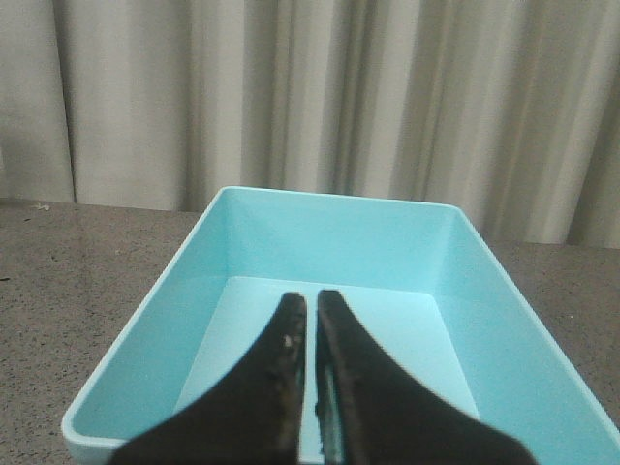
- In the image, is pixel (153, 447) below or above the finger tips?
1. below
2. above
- 1
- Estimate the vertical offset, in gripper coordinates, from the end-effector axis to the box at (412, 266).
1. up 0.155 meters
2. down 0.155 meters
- 2
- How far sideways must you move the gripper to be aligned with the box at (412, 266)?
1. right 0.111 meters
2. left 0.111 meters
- 1
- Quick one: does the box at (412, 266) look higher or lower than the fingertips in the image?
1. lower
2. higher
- 2
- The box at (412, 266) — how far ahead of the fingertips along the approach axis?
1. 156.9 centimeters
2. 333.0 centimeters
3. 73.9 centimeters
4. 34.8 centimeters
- 4
